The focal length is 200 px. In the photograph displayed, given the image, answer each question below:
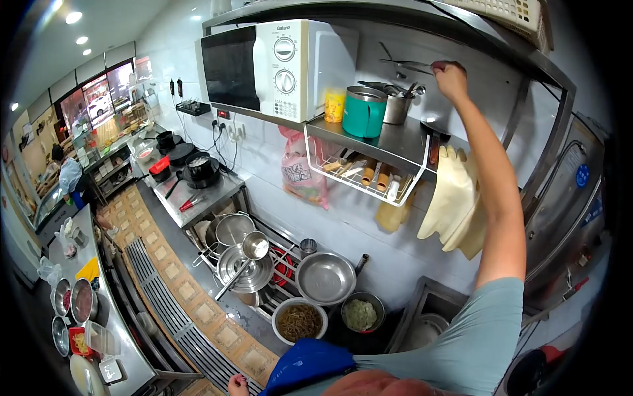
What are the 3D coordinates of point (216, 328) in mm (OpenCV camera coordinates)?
(-726, 1124, 1178)

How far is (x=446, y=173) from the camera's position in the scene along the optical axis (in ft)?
1.144

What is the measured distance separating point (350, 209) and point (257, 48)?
2.650 feet

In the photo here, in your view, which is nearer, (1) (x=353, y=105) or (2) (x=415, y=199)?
(1) (x=353, y=105)

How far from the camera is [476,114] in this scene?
10.53 inches

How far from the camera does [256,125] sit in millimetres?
1045

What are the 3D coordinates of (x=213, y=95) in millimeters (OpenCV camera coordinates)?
(-665, -631, 1212)

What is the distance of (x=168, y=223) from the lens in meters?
1.962

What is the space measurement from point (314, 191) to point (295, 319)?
72.8 centimetres

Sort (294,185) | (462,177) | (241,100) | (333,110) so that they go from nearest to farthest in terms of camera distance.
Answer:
(462,177)
(333,110)
(294,185)
(241,100)

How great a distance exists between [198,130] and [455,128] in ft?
5.683

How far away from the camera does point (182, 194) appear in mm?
1283

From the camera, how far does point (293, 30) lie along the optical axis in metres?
0.312

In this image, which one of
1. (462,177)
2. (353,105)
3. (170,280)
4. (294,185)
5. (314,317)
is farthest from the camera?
(170,280)

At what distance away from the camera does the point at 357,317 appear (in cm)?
123.5

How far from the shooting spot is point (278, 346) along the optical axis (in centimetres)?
118.3

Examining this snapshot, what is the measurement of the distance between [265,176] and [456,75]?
1192 millimetres

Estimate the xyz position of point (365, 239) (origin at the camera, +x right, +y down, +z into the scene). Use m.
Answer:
(0.308, 0.286, 1.029)

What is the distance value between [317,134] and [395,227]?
0.500 metres

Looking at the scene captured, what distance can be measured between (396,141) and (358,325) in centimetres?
132.1

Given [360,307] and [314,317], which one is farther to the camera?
[360,307]

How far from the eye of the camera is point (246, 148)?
122.4cm
